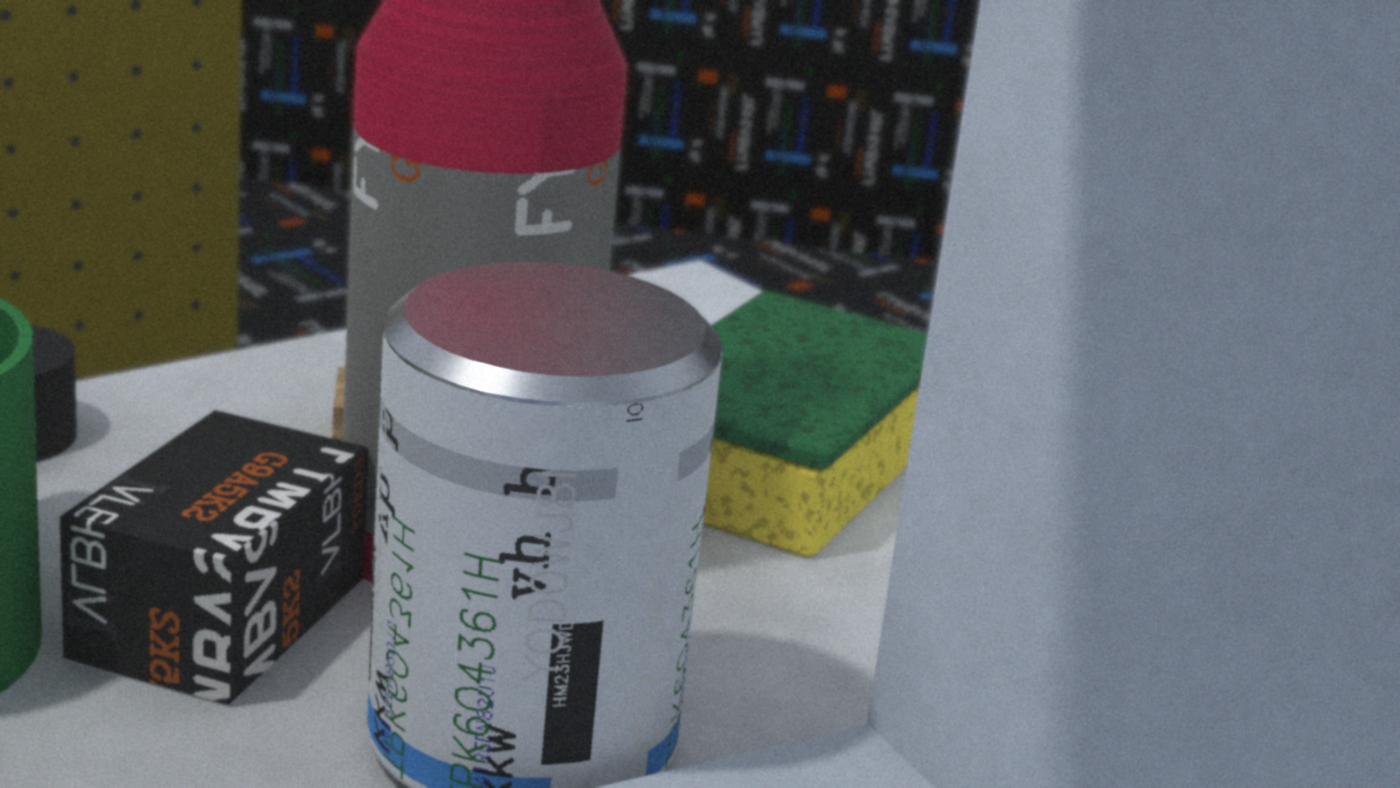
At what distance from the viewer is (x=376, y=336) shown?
1.718ft

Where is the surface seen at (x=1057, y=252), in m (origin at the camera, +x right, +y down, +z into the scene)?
(0.070, -0.028, 0.403)

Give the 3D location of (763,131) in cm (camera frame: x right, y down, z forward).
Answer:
(9.4, -38.9, 302.7)

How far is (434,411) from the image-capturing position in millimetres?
422

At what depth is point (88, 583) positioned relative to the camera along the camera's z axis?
490mm

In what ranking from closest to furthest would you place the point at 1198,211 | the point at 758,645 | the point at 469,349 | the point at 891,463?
1. the point at 1198,211
2. the point at 469,349
3. the point at 758,645
4. the point at 891,463

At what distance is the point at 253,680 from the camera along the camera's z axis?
1.638 ft

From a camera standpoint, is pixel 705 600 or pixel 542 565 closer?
pixel 542 565

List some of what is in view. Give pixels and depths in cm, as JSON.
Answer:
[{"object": "sponge", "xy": [807, 419], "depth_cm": 59.4}, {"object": "box", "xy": [213, 554], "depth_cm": 47.5}]

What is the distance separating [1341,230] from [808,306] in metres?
0.35

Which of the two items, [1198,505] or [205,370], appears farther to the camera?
[205,370]

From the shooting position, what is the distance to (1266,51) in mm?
349

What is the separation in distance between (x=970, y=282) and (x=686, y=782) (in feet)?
0.42

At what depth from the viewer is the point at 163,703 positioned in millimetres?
489

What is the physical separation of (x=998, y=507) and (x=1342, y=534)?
0.10 m

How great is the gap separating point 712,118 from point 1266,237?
2.70 metres

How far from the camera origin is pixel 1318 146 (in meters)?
0.34

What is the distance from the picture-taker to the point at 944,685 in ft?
1.49
